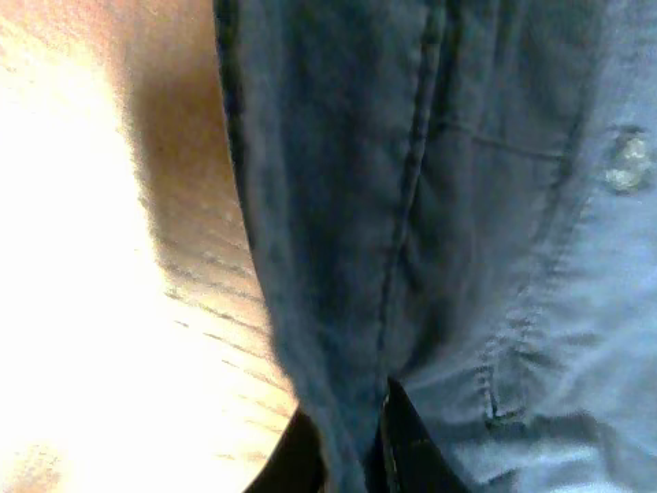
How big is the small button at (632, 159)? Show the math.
Physical size ~ 2.0 cm
Opposite edges: (620, 192), (641, 136)
Size in pixels = sqrt((641 - 620)**2 + (192 - 136)**2) = 60 px
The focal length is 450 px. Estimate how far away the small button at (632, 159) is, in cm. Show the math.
Depth = focal length * physical size / size in pixels = 450 * 2.0 / 60 = 15.0 cm
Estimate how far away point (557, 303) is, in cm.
16.5
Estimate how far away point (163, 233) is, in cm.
11.3
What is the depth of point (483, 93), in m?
0.129
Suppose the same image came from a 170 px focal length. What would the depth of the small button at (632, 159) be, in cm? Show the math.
Depth = focal length * physical size / size in pixels = 170 * 2.0 / 60 = 5.7 cm
